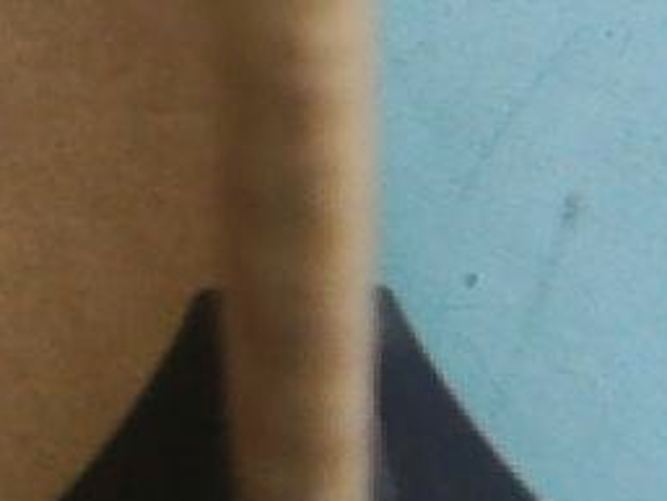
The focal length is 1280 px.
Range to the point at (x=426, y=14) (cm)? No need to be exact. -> about 41 cm
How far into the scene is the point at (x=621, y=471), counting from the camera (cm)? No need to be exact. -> about 39 cm
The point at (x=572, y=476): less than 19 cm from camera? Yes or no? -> no
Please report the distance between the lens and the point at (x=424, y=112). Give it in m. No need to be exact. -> about 0.41 m
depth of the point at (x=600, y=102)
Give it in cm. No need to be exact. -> about 41 cm
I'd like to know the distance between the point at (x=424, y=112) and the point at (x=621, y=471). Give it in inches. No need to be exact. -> about 5 in
